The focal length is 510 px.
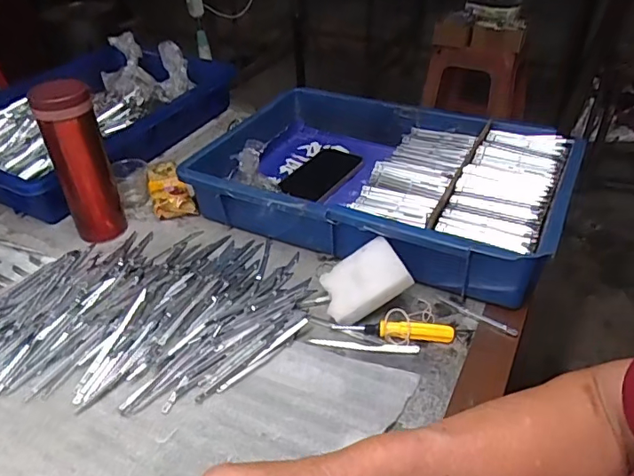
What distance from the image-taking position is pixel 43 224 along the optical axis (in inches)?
25.66

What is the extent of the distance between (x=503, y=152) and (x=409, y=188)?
0.402ft

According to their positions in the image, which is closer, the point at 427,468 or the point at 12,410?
the point at 427,468

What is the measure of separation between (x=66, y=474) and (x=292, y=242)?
0.321 meters

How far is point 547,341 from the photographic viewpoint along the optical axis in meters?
1.339

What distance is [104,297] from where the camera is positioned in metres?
0.505

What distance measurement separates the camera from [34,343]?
485mm

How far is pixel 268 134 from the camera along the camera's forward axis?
2.516 feet

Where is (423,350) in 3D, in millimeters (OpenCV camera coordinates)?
(99, 104, 476)

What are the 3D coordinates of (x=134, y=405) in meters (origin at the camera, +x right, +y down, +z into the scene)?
(-0.156, 0.143, 0.440)

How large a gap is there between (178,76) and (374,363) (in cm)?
55.0

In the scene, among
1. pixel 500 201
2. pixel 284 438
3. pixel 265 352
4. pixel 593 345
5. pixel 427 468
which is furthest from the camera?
pixel 593 345

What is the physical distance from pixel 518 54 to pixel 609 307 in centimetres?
78.9

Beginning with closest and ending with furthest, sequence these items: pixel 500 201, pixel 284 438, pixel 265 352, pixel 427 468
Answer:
pixel 427 468
pixel 284 438
pixel 265 352
pixel 500 201

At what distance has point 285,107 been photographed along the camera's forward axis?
763 mm

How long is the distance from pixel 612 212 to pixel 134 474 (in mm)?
1528

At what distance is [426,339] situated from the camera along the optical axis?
48.1 cm

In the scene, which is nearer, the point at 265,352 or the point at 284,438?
the point at 284,438

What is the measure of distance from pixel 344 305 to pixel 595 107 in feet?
4.806

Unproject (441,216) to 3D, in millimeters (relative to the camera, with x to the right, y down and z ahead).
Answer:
(128, -22, 529)

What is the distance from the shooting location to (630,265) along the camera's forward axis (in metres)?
1.384

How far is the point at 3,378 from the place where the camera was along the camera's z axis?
46.0 cm

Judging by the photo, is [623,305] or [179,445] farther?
[623,305]
